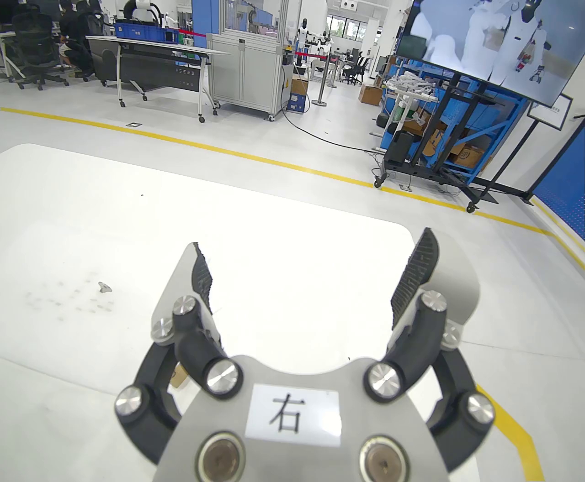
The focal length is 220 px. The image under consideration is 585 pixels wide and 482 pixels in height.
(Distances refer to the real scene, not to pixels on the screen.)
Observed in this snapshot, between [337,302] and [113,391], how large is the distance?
0.960 ft

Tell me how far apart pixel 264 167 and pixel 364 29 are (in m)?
6.601

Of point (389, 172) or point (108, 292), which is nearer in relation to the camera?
point (108, 292)

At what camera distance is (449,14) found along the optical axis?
1.394m

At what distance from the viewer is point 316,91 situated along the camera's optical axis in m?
5.207

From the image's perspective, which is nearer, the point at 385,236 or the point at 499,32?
the point at 385,236

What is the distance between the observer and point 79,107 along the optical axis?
102.03 inches

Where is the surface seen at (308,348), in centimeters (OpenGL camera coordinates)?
(1.8, -15.9, -27.2)

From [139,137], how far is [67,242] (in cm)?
248.1

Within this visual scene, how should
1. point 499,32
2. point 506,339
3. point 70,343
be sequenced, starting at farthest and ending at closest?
1. point 499,32
2. point 506,339
3. point 70,343

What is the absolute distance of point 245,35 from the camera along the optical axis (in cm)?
259.5

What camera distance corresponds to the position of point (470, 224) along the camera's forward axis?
194.6 centimetres

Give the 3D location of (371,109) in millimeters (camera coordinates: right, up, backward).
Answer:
(1787, 2701, -5001)

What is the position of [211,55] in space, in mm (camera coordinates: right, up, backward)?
(-1027, 2103, -2566)

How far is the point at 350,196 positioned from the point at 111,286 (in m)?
1.900

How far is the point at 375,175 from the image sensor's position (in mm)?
2403

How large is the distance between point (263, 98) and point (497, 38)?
2.550 metres

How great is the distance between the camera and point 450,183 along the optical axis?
7.213 feet

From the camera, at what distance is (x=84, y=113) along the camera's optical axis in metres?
2.461

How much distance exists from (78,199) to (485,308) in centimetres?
190.9

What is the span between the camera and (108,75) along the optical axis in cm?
323.2

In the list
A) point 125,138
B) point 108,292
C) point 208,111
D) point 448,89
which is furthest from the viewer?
point 208,111

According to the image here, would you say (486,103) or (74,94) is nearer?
(486,103)
